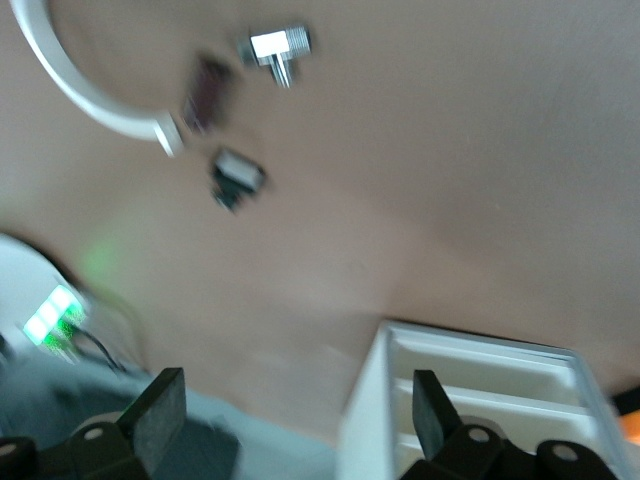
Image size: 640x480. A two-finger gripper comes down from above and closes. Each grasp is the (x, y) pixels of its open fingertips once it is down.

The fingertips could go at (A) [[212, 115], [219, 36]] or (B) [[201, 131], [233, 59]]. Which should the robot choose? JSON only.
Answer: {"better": "B", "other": "finger_hits_object"}

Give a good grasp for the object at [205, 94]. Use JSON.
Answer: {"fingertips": [[184, 80], [236, 108]]}

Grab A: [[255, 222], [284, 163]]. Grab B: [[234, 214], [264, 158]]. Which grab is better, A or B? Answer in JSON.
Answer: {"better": "B", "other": "slips"}

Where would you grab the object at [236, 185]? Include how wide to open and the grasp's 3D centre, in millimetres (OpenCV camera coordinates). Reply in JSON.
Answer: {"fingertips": [[209, 174], [272, 184]], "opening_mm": 68, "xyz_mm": [-87, -68, 406]}

